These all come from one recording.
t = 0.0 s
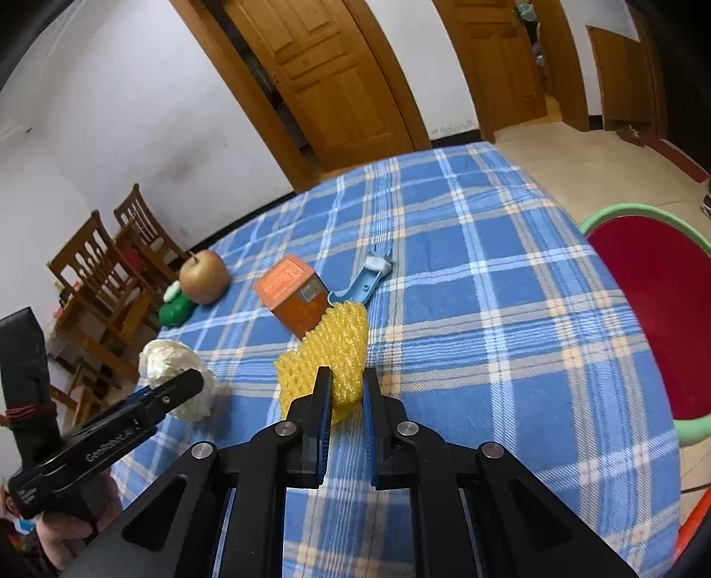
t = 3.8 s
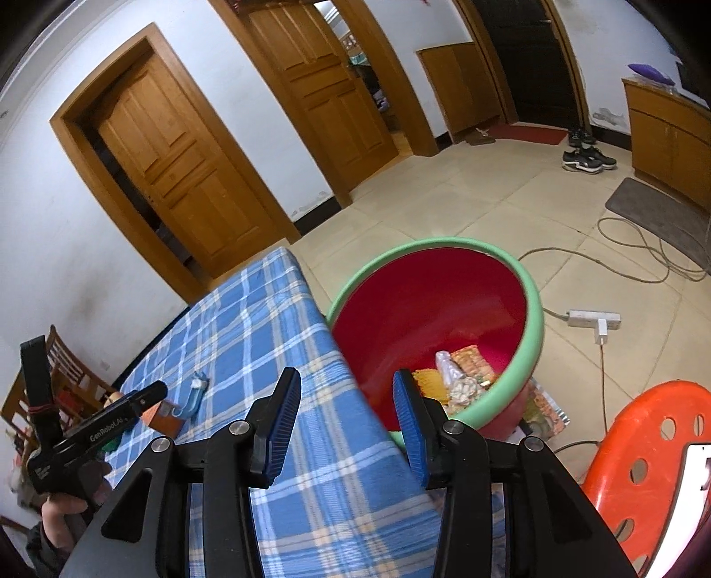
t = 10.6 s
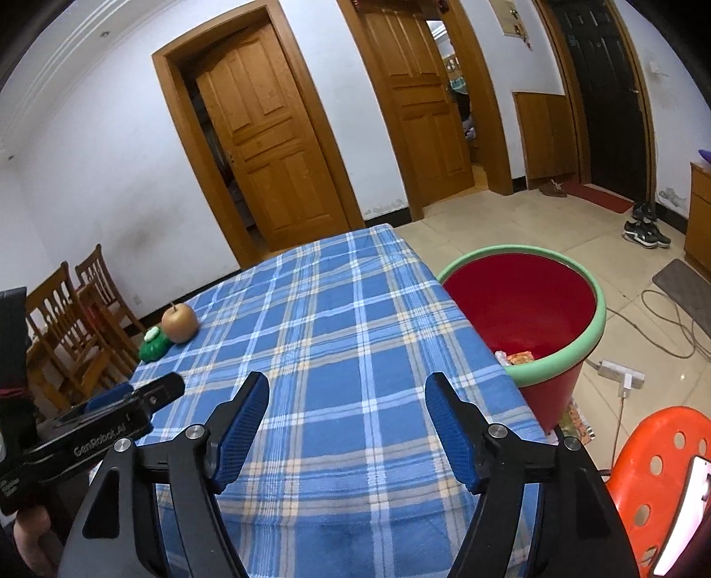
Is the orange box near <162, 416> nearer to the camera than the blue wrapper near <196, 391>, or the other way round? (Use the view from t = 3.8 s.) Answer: The orange box
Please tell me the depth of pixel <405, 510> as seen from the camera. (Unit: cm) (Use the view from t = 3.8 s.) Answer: 13.3 cm
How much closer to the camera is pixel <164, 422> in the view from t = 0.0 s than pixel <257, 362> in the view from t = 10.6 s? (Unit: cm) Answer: 8.7 cm
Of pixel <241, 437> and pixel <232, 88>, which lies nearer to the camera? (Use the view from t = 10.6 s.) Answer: Pixel <241, 437>
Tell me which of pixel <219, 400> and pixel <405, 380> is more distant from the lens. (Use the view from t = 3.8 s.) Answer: Pixel <219, 400>
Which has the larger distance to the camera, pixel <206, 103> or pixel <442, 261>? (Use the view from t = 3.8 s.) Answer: Pixel <206, 103>
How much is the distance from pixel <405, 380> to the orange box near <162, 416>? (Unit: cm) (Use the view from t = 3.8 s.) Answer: 31.5 cm
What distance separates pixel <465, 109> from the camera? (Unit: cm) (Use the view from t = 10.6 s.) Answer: 241.1 cm
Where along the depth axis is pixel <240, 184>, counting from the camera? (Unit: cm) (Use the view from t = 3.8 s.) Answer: 173.3 cm
